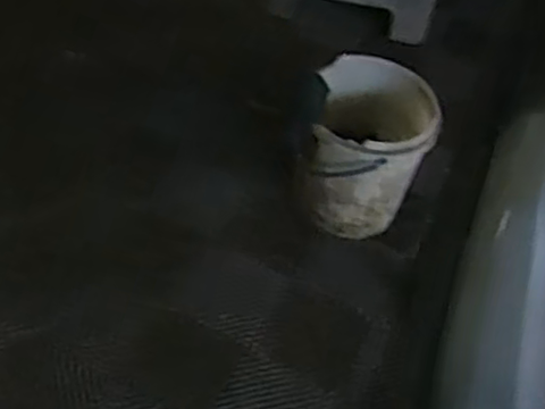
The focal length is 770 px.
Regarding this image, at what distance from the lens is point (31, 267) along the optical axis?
5.981ft

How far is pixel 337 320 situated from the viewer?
169.9 cm

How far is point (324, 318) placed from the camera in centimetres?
171.6

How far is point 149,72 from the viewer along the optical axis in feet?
6.858

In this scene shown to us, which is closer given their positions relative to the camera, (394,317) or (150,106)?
(394,317)

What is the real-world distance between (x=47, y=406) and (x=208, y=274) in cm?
50.8

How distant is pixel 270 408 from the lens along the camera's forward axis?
4.883 ft

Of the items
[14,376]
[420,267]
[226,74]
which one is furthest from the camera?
[226,74]

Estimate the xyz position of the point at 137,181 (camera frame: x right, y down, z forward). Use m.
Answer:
(-0.358, -0.062, 2.050)

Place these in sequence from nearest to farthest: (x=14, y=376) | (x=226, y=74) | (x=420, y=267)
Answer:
(x=14, y=376)
(x=420, y=267)
(x=226, y=74)

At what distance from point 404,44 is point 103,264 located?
1.021 meters

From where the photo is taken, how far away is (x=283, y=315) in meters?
1.757

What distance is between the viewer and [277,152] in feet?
6.125

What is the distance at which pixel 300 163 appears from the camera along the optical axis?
5.912 ft

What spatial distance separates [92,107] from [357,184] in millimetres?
870

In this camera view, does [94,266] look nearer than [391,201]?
No

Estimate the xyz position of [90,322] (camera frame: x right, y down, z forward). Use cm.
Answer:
(-40.7, 26.2, 172.0)

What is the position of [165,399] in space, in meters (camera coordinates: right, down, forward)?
(-0.208, 0.377, 1.489)

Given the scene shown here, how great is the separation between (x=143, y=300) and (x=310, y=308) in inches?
15.41

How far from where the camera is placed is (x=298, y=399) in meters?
1.507

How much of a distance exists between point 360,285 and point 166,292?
460 mm

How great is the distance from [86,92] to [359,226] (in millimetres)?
903

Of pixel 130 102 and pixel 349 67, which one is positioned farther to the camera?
pixel 130 102
